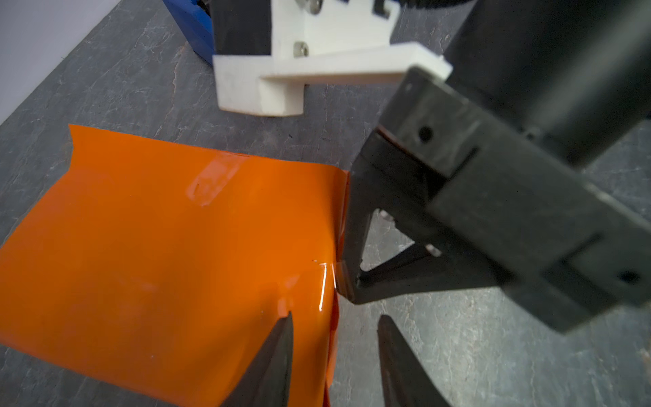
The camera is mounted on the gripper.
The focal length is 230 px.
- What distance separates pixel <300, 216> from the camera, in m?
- Looking through the camera, pixel <300, 216> is about 0.131 metres away.
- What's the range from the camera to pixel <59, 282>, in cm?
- Pixel <59, 282> lies at roughly 13.2 centimetres from the camera.
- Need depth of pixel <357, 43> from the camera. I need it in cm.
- From where the picture was taken, pixel <357, 43> is about 8.7 centimetres away.
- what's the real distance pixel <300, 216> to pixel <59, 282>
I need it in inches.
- From pixel <300, 216> to pixel <59, 282> it is 5.7 inches.
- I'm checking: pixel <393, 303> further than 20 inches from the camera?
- nope
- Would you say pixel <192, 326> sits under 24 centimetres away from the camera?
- yep
